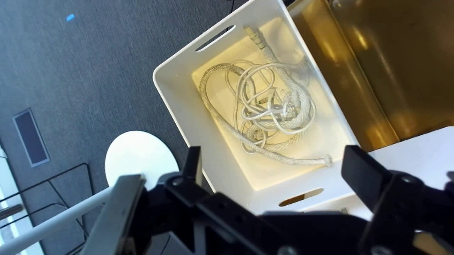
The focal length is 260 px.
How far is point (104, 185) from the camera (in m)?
1.89
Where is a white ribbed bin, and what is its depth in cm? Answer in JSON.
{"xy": [260, 181], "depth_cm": 67.1}
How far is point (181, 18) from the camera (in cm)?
149.0
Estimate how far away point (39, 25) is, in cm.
185.4
